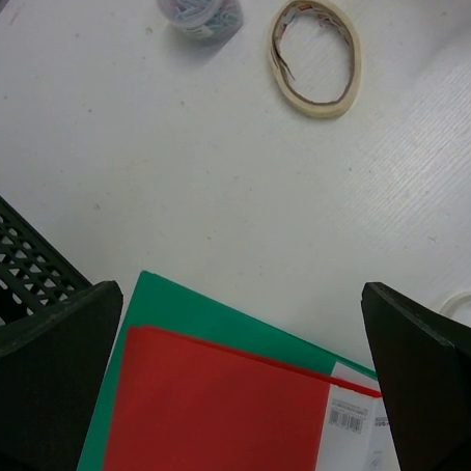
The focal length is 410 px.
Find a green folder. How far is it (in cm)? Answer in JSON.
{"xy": [162, 303], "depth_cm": 38.4}
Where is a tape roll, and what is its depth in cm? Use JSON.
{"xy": [326, 11], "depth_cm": 34.2}
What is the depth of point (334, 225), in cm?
34.5
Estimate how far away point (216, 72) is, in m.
0.373
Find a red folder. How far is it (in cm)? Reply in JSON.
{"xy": [210, 416], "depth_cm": 35.7}
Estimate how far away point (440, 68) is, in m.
0.324
